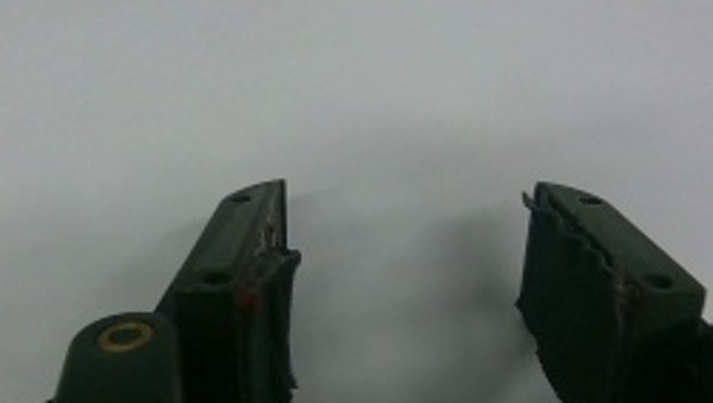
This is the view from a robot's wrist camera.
Input: What's the depth of the spot at <436, 160> in this frame in cm?
Output: ~13.6 centimetres
Input: Which one is more in the foreground, the spot at <393, 222> or the spot at <203, 344>?
Output: The spot at <203, 344>
Input: distance from camera to the spot at <597, 259> in cm?
Output: ~8.0 centimetres
Input: Depth estimate for the spot at <294, 72>, please. (Unit: cm)
Output: ~14.4 centimetres
Input: If I'm looking through this camera, how far away is the spot at <430, 95> in cm?
Output: ~14.1 centimetres
Input: Depth of the spot at <58, 200> from the viewer in cm?
Output: ~13.5 centimetres
